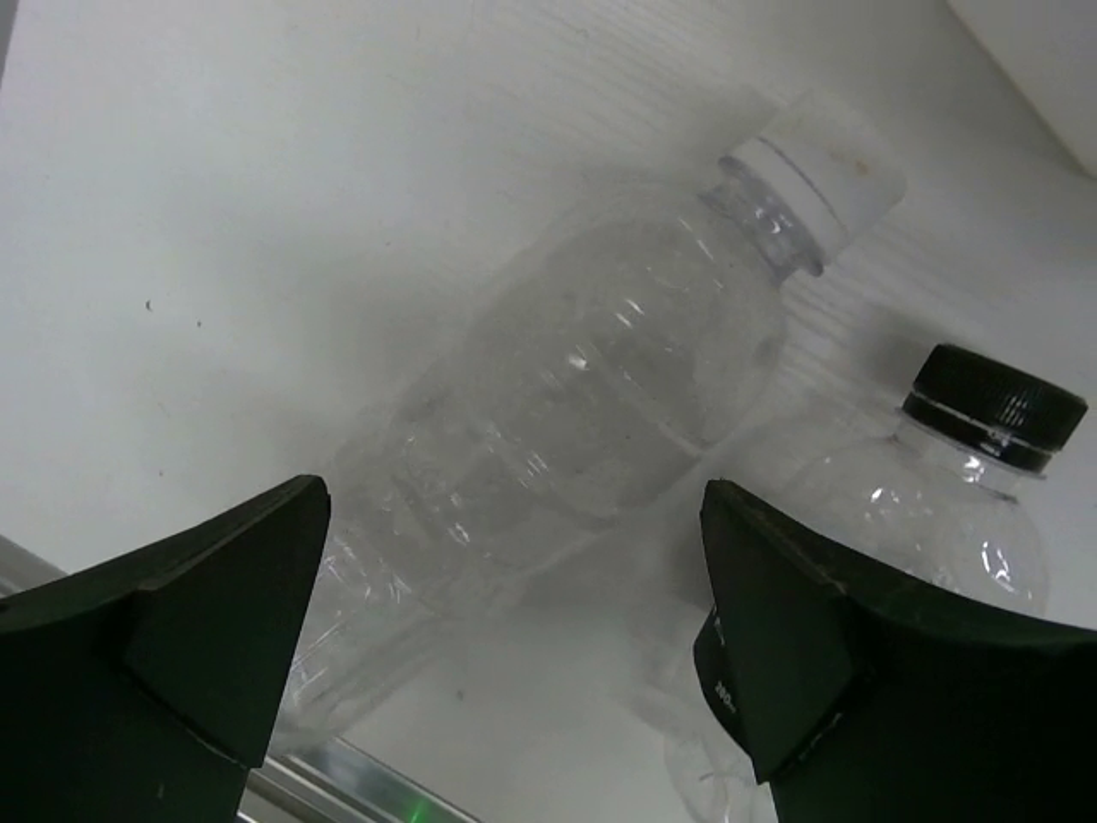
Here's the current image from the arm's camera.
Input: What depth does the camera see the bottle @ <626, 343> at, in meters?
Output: Looks like 0.183m.
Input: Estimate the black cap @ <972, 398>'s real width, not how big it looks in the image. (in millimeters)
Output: I'd put it at 18mm.
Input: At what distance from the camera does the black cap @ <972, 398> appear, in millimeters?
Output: Its depth is about 141mm.
